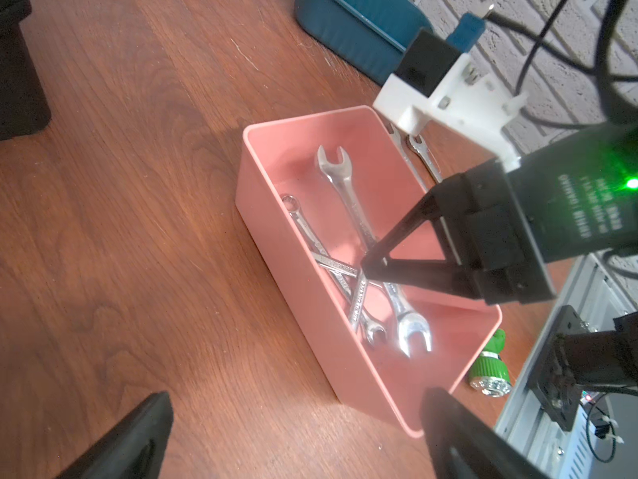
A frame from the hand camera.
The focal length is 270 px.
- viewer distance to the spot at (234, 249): 245 millimeters
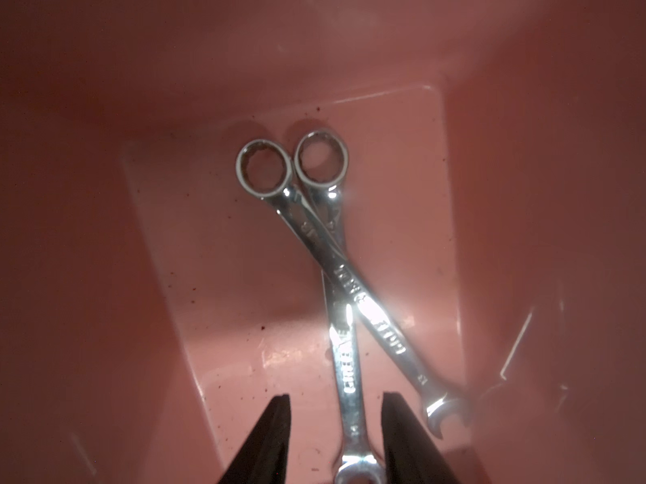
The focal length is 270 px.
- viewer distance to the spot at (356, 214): 123 millimeters
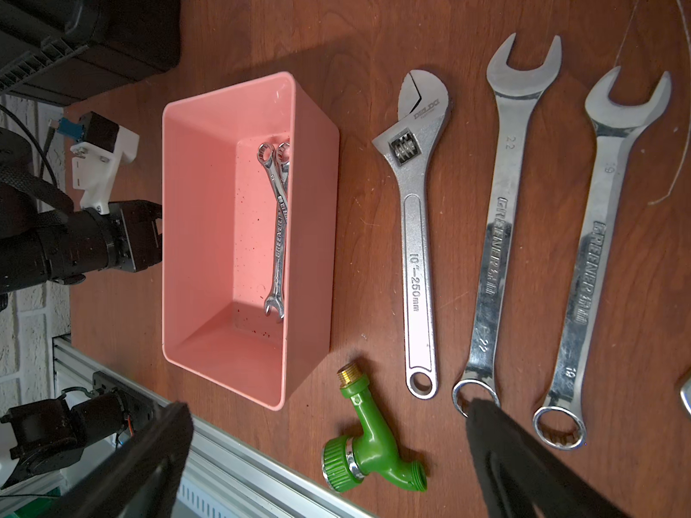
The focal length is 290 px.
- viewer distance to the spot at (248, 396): 228 millimeters
